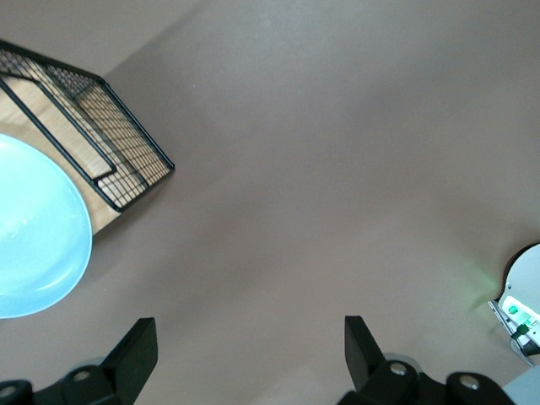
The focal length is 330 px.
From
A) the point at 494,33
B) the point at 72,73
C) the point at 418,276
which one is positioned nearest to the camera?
the point at 72,73

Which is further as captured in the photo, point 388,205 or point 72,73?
point 388,205

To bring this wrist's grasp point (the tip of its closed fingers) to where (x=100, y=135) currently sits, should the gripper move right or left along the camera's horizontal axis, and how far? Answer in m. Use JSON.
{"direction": "left", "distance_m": 0.154}

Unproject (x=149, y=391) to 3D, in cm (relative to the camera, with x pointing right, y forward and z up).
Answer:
(-21.7, 57.5, -33.3)

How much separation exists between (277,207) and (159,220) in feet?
0.598

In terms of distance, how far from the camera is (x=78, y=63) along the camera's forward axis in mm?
433

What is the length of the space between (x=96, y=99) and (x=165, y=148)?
0.400ft

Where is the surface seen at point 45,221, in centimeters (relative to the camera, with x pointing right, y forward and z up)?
(-22.3, 31.8, -1.7)

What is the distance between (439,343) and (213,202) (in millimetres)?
501

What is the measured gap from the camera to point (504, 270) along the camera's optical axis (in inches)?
23.24

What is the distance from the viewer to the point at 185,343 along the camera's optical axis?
1.828 ft

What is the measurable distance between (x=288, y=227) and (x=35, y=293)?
336 millimetres

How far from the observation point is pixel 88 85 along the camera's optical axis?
37.5 cm

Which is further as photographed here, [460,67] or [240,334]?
[240,334]

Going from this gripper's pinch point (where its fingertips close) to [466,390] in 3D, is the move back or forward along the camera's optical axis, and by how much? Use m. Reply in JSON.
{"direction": "back", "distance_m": 0.072}

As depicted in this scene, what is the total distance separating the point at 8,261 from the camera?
12.73 inches

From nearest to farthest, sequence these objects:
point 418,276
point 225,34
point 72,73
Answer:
point 72,73 → point 225,34 → point 418,276

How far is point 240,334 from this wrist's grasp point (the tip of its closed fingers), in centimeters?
43.6

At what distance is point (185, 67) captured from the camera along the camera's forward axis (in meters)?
0.448

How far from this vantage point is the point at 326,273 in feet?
1.811

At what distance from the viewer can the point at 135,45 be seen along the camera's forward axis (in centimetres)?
43.4

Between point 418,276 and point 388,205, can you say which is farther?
point 418,276

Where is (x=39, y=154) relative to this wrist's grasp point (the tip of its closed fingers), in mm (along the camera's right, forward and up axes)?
(-199, 127, 104)

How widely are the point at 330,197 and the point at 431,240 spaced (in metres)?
0.200

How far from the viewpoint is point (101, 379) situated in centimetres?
10.3

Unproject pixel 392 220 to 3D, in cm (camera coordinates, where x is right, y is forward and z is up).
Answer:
(20.0, 54.1, -2.8)

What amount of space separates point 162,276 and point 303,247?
0.231 m
